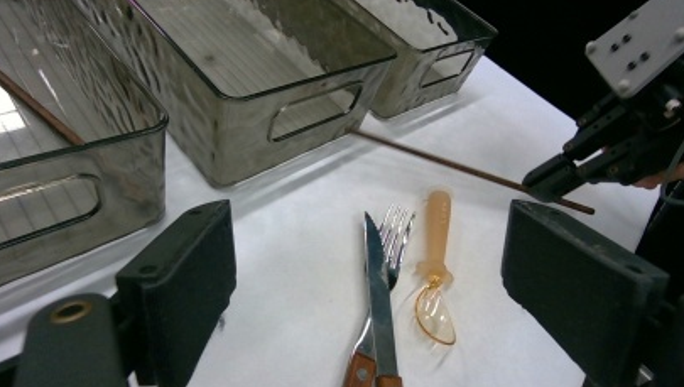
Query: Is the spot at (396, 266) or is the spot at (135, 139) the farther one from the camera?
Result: spot at (396, 266)
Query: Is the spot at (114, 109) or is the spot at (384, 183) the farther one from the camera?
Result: spot at (384, 183)
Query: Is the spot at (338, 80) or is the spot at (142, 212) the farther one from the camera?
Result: spot at (338, 80)
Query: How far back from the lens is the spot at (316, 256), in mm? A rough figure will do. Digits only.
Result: 236
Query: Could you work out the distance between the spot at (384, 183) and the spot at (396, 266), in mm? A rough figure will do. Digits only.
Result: 76
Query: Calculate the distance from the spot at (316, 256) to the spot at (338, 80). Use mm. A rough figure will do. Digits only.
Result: 116
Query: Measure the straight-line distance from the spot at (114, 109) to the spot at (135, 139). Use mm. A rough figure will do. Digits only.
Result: 80
